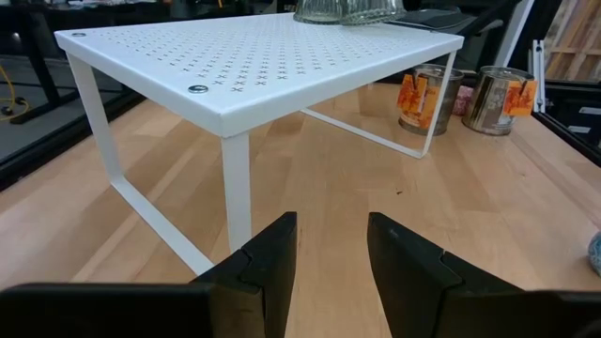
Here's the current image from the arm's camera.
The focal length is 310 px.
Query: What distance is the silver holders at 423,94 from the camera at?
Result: approximately 17.3 in
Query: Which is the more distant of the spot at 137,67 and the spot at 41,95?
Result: the spot at 41,95
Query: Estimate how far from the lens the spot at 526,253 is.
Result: approximately 11.1 in
